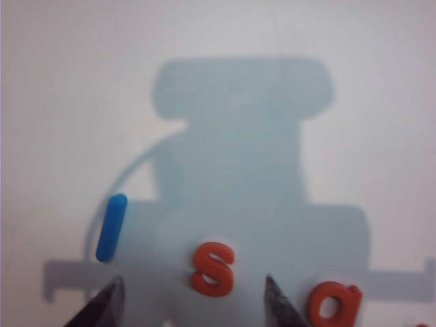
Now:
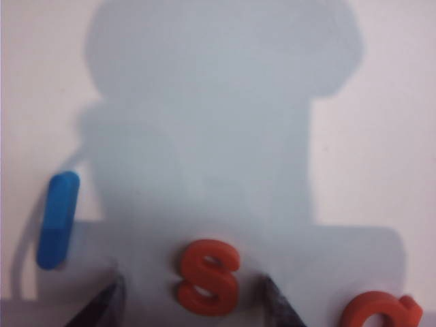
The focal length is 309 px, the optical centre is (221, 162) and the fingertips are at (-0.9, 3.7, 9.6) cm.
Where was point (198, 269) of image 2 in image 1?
[206, 263]
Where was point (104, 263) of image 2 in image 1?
[140, 259]
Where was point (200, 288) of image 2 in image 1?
[207, 277]
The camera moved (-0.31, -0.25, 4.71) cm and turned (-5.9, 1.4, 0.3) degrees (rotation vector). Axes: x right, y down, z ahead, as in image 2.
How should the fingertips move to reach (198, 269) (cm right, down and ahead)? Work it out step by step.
In image 1: (206, 263)
Lens distortion: small
Corrected for the turn = (206, 263) rotated by (5.9, -1.4, -0.3) degrees = (199, 229)
Parallax in y = 229 - 269 = -40 px
Pixels from centre = 229 - 162 = 67 px
Depth = (focal length × move down - pixels from centre × move ahead) / parallax = (309 × (-0.25) - 67 × 4.71) / (-40) = (-77.25 - 315.57) / (-40) = -392.82 / (-40) = 9.8 cm
Right of the camera = (x - centre x) × depth / focal length = (198 - 221) × 9.8 / 309 = -0.7 cm
Down from the camera = (y - centre y) × depth / focal length = (269 - 162) × 9.8 / 309 = 3.4 cm
From the fingertips = (right, down, depth) - fingertips = (-0.7, 3.4, 9.8) - (-0.9, 3.7, 9.6) = (0.2, -0.3, 0.2) cm
Between the fingers? yes
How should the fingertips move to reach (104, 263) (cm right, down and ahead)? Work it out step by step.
In image 1: (140, 259)
Lens distortion: small
Corrected for the turn = (140, 259) rotated by (5.9, -1.4, -0.3) degrees = (135, 226)
Parallax in y = 226 - 263 = -37 px
Pixels from centre = 226 - 162 = 64 px
Depth = (focal length × move down - pixels from centre × move ahead) / parallax = (309 × (-0.25) - 64 × 4.71) / (-37) = (-77.25 - 301.44) / (-37) = -378.69 / (-37) = 10.2 cm
Right of the camera = (x - centre x) × depth / focal length = (104 - 221) × 10.2 / 309 = -3.9 cm
Down from the camera = (y - centre y) × depth / focal length = (263 - 162) × 10.2 / 309 = 3.3 cm
From the fingertips = (right, down, depth) - fingertips = (-3.9, 3.3, 10.2) - (-0.9, 3.7, 9.6) = (-3.0, -0.4, 0.6) cm
Between the fingers? maybe
